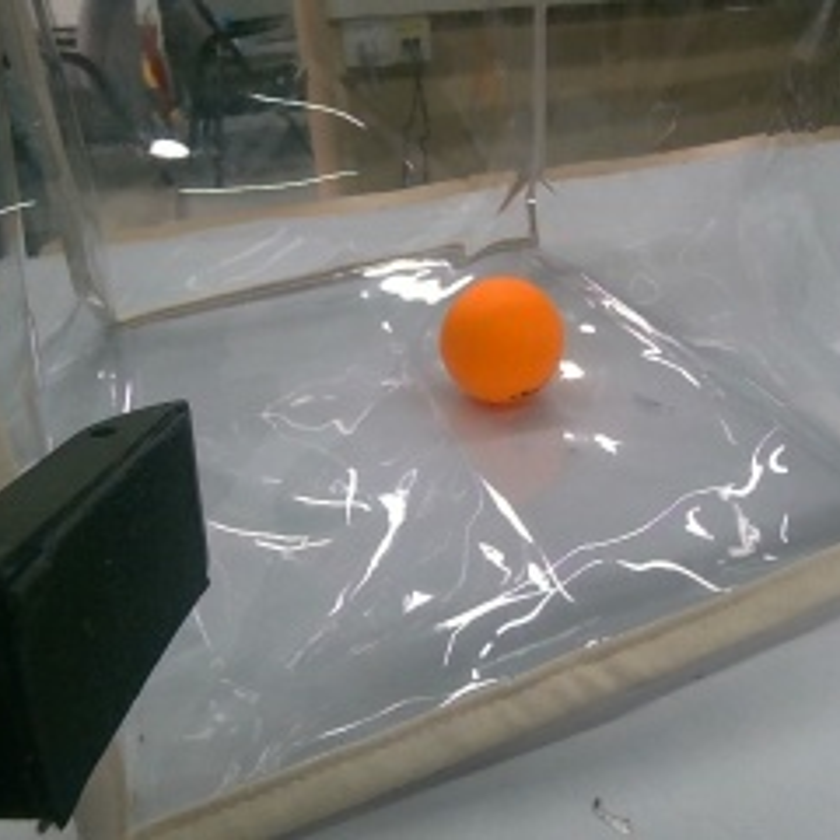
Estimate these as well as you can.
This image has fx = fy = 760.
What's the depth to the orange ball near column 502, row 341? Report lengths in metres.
It's 0.241 metres away.
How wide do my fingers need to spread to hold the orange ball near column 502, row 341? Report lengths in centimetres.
Close to 4.1 centimetres.
